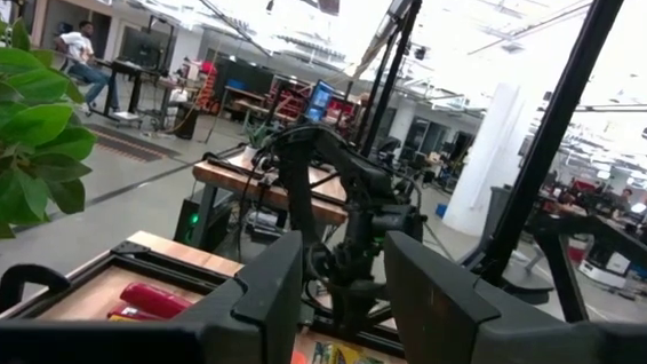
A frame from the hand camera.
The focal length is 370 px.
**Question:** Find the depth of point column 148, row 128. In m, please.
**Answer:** about 5.60 m

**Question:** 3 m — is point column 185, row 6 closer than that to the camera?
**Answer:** no

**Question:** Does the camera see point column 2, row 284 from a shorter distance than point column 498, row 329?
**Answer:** no

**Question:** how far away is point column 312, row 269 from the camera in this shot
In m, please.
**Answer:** about 0.73 m

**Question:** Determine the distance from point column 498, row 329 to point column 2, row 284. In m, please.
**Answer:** about 0.77 m

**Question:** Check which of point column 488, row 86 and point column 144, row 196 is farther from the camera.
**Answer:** point column 488, row 86

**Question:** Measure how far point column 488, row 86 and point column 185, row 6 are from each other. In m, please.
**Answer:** about 4.50 m

